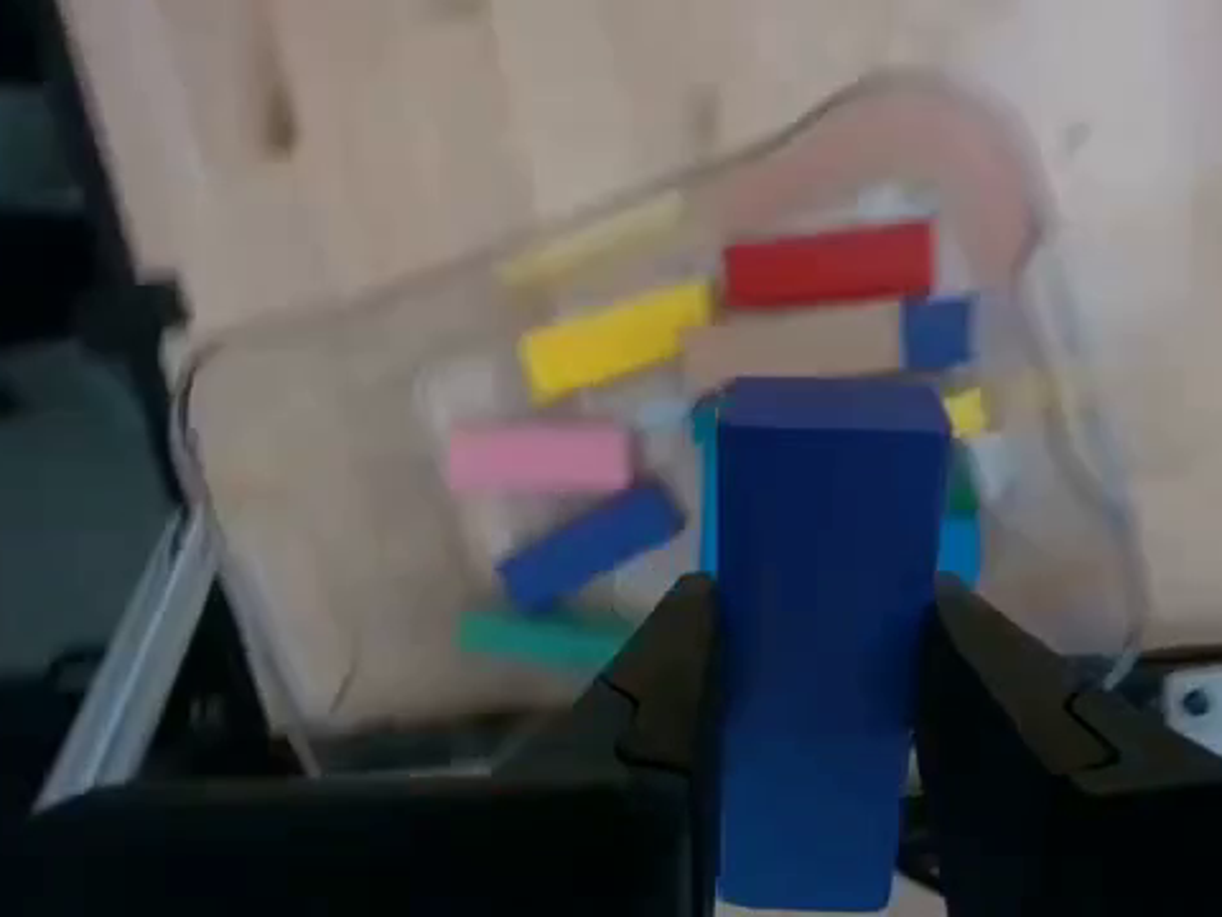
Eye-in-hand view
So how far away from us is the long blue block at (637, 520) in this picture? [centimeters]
32.4 centimeters

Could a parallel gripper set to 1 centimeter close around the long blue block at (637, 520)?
no

